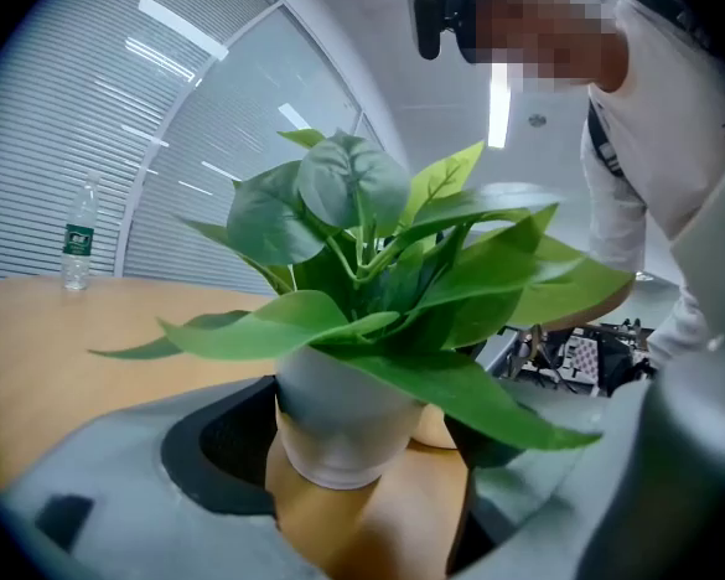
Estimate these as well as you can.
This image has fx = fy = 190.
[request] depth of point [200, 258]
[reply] about 24.8 inches
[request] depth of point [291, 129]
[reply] about 32.3 inches
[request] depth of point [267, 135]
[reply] about 28.2 inches
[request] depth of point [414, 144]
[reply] about 98.6 inches
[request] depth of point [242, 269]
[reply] about 32.1 inches
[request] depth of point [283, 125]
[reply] about 30.2 inches
